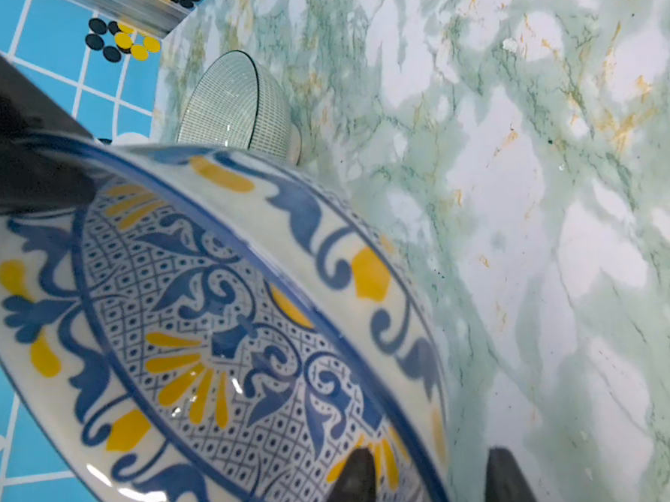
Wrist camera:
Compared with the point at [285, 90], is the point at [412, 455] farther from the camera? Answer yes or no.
no
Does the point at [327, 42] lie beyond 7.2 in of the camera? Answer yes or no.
yes
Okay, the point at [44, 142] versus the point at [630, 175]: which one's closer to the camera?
the point at [44, 142]
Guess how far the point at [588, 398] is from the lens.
7.9 in
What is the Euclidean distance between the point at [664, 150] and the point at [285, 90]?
11.6 in
